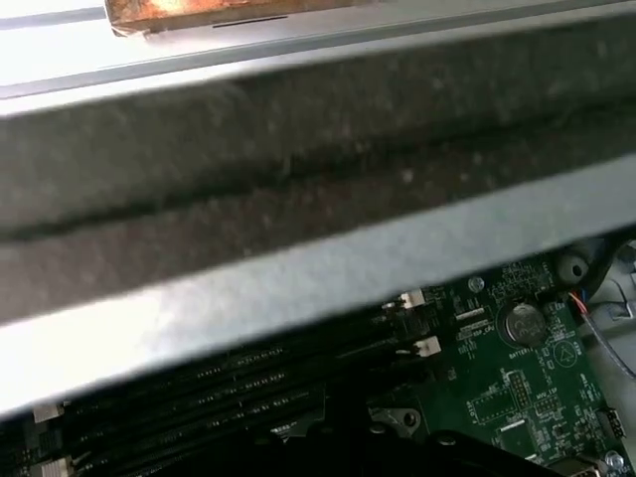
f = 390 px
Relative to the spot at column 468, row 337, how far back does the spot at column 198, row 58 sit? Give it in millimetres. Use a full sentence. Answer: The distance from the camera to the spot at column 198, row 58 minus the distance to the spot at column 468, row 337 comes out to 36 mm.
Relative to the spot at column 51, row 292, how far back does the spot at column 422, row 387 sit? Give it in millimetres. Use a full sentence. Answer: The distance from the camera to the spot at column 422, row 387 minus the distance to the spot at column 51, row 292 comes out to 151 mm.
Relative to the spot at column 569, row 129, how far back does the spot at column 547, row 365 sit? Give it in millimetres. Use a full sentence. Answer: The distance from the camera to the spot at column 547, row 365 minus the distance to the spot at column 569, row 129 comes out to 154 mm.
